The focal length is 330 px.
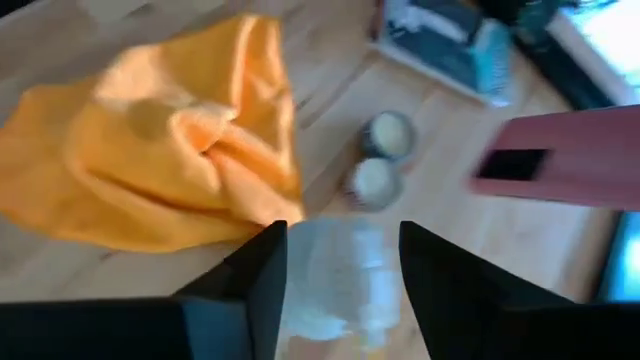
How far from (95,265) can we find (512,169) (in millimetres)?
337

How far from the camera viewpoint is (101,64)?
1.032 feet

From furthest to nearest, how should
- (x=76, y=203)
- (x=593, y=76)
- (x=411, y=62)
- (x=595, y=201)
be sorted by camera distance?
(x=593, y=76)
(x=411, y=62)
(x=76, y=203)
(x=595, y=201)

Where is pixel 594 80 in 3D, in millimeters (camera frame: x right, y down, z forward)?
(494, -180, 573)

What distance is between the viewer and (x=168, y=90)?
305 millimetres

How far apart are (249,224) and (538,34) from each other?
1.918 ft

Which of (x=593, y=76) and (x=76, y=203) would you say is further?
(x=593, y=76)

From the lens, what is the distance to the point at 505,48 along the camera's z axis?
1.692 feet

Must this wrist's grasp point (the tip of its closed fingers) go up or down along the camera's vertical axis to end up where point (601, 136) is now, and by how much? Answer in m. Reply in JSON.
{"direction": "up", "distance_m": 0.044}

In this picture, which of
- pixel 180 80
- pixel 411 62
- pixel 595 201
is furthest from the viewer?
pixel 411 62

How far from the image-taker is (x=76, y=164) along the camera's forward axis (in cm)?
23.8

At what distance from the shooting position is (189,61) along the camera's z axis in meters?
0.323

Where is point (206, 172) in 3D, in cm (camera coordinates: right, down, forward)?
(-9.5, -0.7, 26.7)

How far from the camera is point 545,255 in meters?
0.443

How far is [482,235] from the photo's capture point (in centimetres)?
41.6

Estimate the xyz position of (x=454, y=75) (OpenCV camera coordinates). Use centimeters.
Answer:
(19.2, -15.1, 46.0)

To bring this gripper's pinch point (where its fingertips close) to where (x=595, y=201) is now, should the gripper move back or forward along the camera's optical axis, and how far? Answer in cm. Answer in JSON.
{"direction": "forward", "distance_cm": 5.6}

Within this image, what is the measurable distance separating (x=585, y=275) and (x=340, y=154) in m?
0.404

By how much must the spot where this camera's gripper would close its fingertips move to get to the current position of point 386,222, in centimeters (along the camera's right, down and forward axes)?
(6.6, 3.1, 26.6)

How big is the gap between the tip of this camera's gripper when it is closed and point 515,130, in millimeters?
186

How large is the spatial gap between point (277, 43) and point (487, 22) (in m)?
0.367

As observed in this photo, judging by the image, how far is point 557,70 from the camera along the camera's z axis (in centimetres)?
54.5

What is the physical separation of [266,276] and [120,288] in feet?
0.881

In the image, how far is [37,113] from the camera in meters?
0.255

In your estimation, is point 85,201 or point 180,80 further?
point 180,80

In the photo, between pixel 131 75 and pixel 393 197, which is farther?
pixel 393 197

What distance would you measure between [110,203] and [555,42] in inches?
27.92
